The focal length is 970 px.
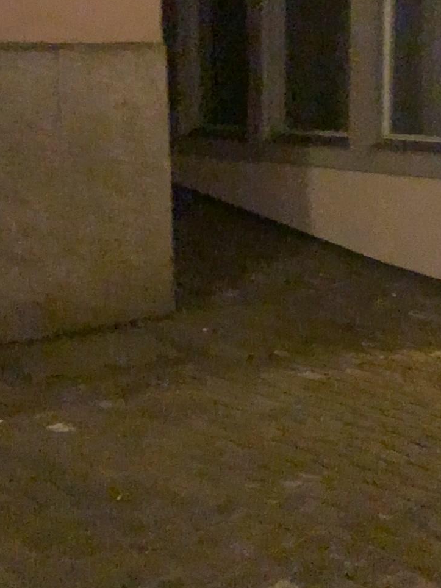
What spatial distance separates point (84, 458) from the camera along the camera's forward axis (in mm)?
3315

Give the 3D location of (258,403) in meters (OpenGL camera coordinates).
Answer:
(0.15, -0.42, -3.87)

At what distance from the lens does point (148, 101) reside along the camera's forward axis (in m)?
4.87

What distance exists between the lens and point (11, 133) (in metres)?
4.50

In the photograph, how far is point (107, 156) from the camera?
15.7 feet

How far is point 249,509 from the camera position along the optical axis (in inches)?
119

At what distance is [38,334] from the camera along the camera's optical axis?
469 cm

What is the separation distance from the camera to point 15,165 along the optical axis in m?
4.54

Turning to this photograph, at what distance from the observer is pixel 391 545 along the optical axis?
2.85m

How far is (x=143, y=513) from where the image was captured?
9.70ft

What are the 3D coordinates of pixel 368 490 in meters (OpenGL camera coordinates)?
(0.47, -0.62, -3.18)
